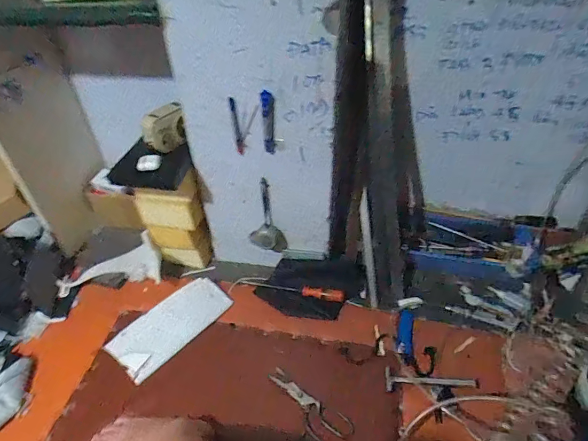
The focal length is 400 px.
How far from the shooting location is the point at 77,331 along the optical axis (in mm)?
967

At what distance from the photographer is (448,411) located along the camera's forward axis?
787mm

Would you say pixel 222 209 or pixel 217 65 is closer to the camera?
pixel 217 65

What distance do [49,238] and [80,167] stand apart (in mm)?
266

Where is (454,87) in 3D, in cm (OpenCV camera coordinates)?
(40.1, -33.5, 102.1)

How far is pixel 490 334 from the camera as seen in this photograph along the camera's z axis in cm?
97.5

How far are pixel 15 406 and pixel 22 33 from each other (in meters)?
0.873

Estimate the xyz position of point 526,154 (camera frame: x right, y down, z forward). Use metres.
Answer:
(0.620, -0.177, 1.102)

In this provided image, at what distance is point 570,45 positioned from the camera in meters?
0.984

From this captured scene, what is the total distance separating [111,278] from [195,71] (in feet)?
2.030

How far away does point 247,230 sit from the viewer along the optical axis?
3.357 ft

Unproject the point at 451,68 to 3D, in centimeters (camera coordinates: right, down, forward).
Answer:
(39.2, -38.4, 102.3)

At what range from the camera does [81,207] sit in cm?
118.7

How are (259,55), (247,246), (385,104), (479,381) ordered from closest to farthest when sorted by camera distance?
(259,55), (479,381), (385,104), (247,246)

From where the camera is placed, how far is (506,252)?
112.9 cm

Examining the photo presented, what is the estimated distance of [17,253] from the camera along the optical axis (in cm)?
102.5

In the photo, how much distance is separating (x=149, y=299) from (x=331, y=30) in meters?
0.776

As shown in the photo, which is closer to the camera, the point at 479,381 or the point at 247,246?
the point at 479,381

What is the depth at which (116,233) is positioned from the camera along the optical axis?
116.6 centimetres

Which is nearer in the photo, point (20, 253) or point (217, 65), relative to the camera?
point (217, 65)

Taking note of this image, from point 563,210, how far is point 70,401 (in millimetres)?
1378

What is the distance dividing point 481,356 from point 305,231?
19.36 inches

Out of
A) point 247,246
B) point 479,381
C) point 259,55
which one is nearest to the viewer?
point 259,55
